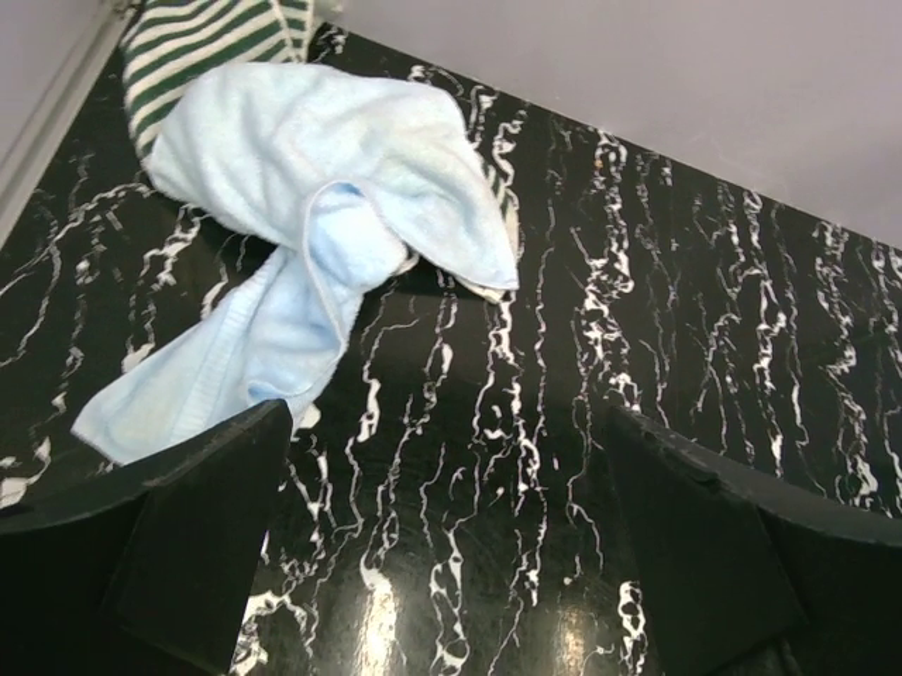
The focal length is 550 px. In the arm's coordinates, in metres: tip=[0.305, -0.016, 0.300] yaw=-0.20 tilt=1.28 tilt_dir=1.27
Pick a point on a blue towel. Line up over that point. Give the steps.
Blue towel: pixel (348, 169)
Spot straight below the gripper: (319, 514)
Offset right in the image ≈ -0.013 m, ignoring height (the point only appears right of the landing spot because of the viewpoint)
Offset up in the image ≈ 0.254 m
Image right, in the arm's axes = (cos(yaw), sin(yaw)) = (cos(-0.20), sin(-0.20)) = (0.980, -0.199)
Image up, in the arm's axes = (-sin(yaw), cos(yaw)) = (0.199, 0.980)
Move = offset right × image right + offset up × image up = -0.013 × (0.980, -0.199) + 0.254 × (0.199, 0.980) = (0.038, 0.252) m
Goal = tip + move = (0.305, -0.016) + (0.038, 0.252) = (0.343, 0.236) m
Length of the move = √(0.038² + 0.252²) = 0.255 m
Lined up to begin with (within 0.02 m)? 0.255 ≥ 0.02, so no
